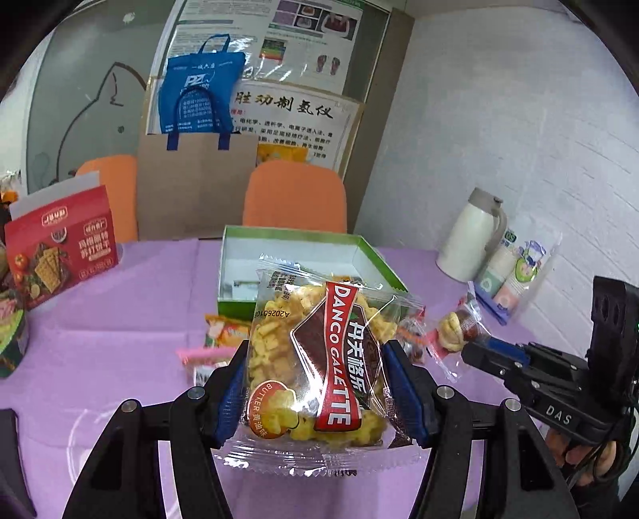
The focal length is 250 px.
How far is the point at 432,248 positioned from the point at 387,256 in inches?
11.67

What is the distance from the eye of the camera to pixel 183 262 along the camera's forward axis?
40.1 centimetres

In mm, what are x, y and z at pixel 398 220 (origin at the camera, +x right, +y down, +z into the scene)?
(326, -253, 972)

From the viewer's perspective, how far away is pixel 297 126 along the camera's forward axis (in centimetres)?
90.2

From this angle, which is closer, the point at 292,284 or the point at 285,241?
the point at 292,284

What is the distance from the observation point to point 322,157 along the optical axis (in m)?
1.04

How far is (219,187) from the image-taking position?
73.7 centimetres

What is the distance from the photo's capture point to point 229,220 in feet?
2.68

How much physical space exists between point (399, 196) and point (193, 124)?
2.845 feet

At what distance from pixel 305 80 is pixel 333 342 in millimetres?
1094

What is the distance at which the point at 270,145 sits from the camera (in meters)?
0.92

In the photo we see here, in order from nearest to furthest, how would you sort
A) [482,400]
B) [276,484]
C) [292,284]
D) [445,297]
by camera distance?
[292,284], [276,484], [482,400], [445,297]

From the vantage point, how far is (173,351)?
0.834ft

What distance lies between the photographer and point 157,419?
0.06 meters

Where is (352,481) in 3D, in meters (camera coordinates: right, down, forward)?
(0.030, 0.194, 0.179)

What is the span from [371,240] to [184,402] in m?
1.16

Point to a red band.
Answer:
(335,360)

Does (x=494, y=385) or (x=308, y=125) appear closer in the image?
(x=494, y=385)
